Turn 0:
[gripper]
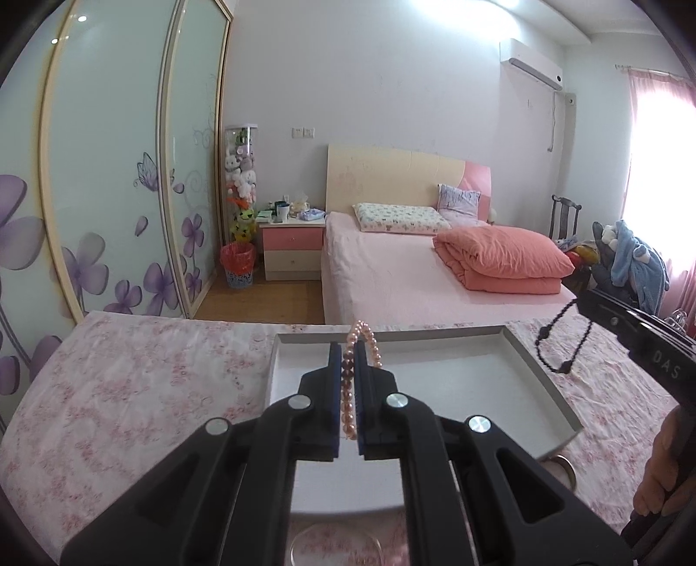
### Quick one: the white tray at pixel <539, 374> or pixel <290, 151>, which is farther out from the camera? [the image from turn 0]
Pixel <290, 151> lies farther out.

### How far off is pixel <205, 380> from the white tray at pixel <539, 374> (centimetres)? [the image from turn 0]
Straight line: 41.5cm.

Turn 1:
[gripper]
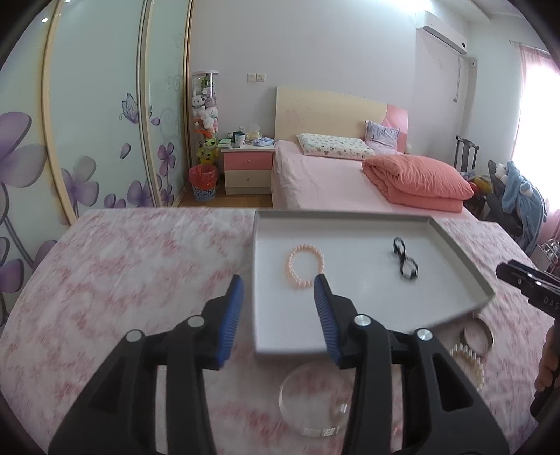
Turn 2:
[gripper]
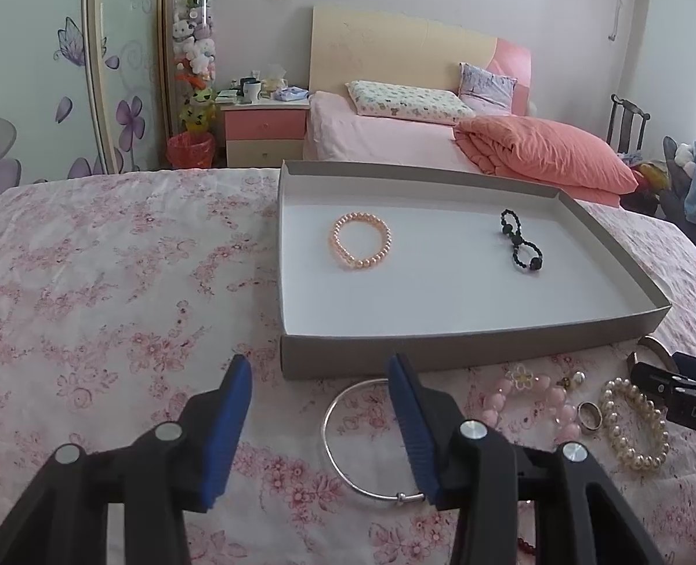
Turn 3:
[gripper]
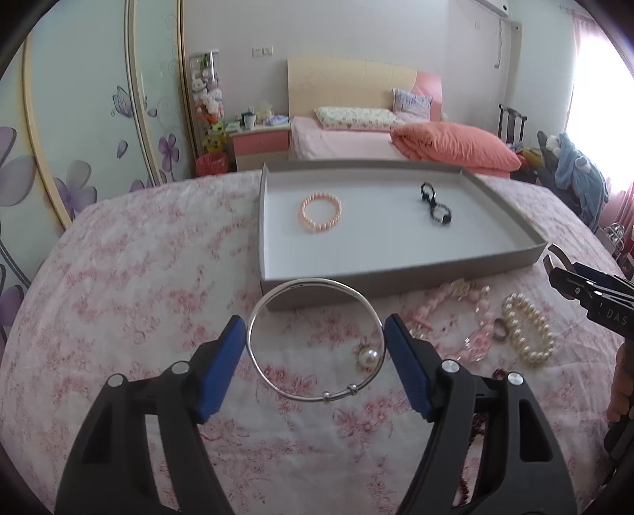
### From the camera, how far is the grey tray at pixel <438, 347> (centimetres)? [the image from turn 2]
Estimated at 17.4cm.

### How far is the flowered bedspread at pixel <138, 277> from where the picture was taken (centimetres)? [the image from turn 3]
It's roughly 19.8cm from the lens.

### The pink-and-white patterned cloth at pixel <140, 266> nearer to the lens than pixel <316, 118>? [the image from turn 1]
yes

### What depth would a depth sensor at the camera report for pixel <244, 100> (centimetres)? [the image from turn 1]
I'd say 179.8cm.

